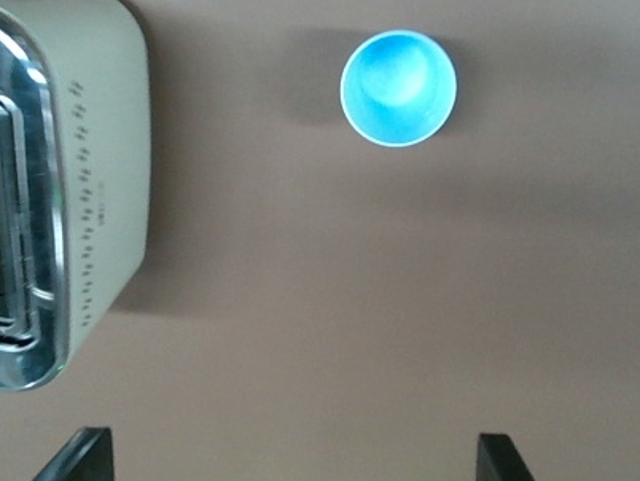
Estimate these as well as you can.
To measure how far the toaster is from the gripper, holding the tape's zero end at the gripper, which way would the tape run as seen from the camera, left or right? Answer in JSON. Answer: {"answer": "left"}
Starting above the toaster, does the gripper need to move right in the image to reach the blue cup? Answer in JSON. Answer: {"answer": "yes"}
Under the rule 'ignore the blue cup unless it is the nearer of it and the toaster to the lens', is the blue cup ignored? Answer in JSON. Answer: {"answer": "yes"}
